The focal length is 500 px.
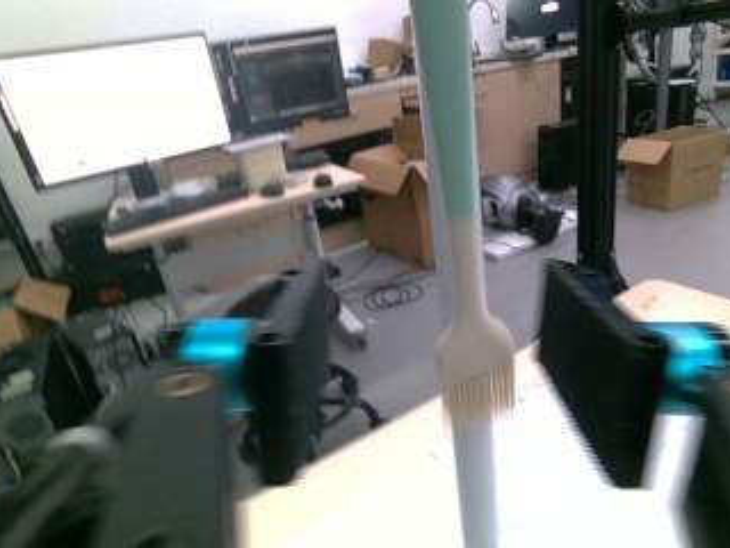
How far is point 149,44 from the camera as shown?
1.503m

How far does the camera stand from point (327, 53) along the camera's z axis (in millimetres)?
1896

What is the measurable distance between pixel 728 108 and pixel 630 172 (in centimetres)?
266.3

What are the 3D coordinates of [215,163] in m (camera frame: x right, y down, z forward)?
(-0.647, -0.482, 2.187)

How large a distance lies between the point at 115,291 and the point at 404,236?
1.478m

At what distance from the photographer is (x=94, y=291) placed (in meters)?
2.492

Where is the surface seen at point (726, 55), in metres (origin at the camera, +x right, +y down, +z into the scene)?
(3.302, -1.990, 4.329)

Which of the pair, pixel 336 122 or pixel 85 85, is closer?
pixel 85 85

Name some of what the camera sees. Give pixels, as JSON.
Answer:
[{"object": "brush", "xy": [452, 172]}]

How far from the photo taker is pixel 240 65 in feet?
5.795

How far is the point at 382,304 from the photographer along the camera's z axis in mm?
2162

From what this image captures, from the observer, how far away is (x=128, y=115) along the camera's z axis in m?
1.538

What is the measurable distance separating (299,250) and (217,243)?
1.083ft

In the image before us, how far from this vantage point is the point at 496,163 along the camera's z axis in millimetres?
3178

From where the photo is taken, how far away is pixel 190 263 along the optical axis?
6.248 feet

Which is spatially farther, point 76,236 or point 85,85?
point 76,236

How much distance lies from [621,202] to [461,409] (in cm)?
312.6

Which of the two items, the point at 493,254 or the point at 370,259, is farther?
the point at 370,259
